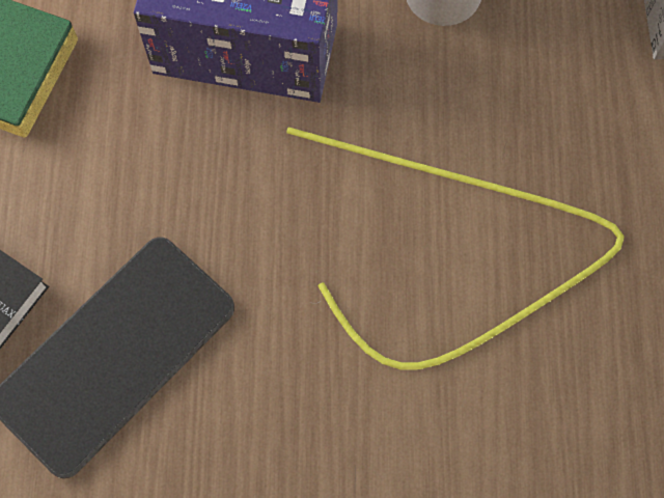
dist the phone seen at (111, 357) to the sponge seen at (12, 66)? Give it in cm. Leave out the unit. 22.0
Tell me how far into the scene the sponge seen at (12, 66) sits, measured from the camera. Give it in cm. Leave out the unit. 74.2
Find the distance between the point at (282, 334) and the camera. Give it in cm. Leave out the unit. 70.6
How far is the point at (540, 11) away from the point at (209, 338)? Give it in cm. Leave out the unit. 34.3
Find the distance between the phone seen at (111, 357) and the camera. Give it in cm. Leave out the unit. 69.2
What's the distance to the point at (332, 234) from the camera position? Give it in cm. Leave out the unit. 72.9
